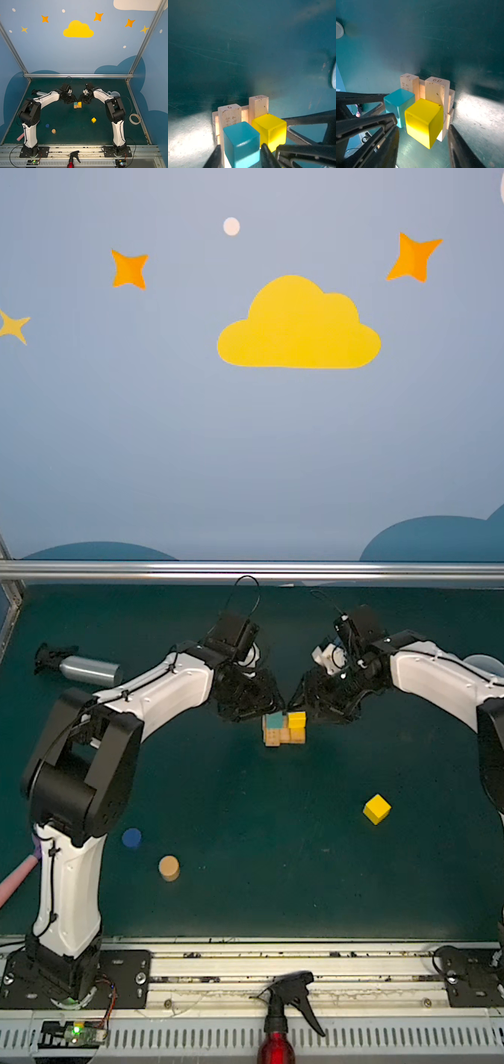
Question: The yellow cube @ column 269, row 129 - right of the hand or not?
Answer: Yes

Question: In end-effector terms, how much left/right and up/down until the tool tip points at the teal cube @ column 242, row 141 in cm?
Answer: 0.2 right; 1.0 up

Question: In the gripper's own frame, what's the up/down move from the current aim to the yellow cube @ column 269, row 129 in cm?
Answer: 0.6 up

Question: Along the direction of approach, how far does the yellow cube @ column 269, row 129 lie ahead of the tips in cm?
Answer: 1.7

